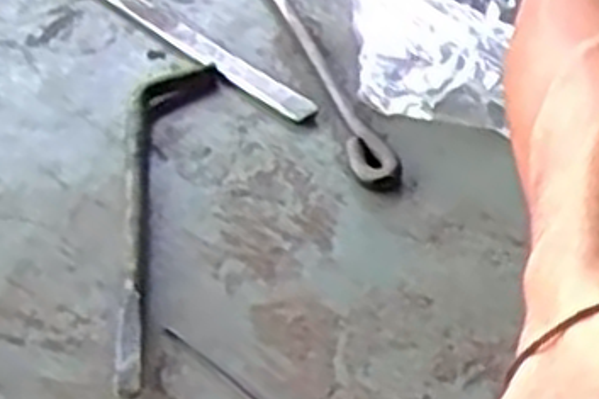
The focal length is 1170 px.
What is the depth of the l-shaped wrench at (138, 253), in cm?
65.5
